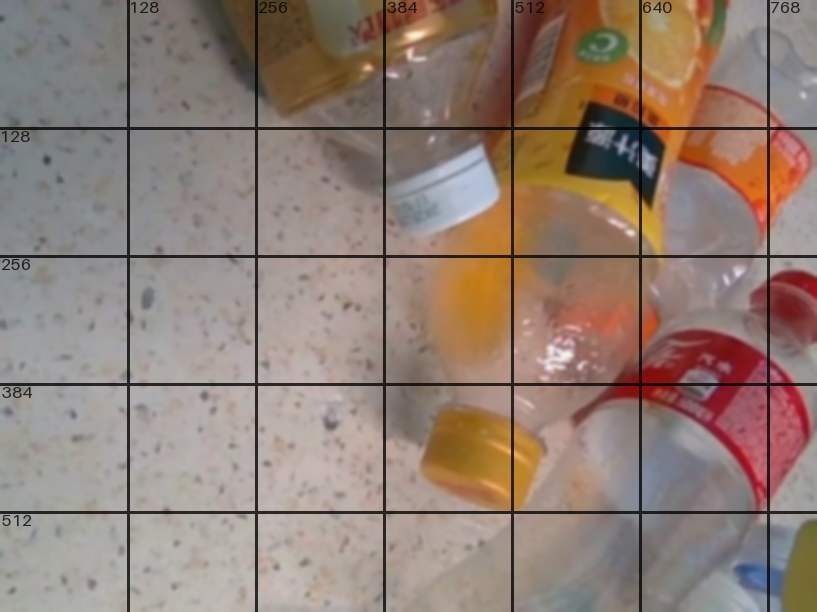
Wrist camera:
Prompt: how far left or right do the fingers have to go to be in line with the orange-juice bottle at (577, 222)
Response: Right 0.054 metres

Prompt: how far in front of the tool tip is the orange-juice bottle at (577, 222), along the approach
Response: 0.137 metres

